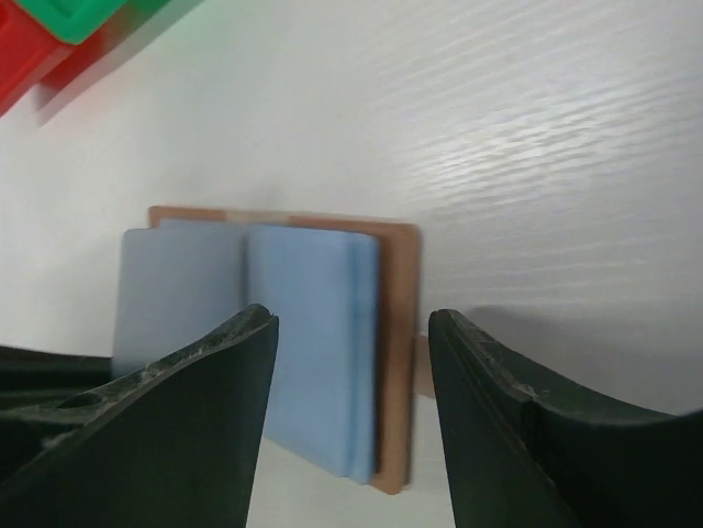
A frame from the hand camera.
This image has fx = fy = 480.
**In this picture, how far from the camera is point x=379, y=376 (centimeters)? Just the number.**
17.8

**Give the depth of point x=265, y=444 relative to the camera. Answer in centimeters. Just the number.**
23.0

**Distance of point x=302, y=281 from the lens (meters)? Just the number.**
0.188

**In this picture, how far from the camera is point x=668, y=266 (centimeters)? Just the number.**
12.4

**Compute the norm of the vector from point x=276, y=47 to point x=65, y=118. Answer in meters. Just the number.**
0.194

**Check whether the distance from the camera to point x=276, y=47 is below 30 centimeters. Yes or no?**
Yes.

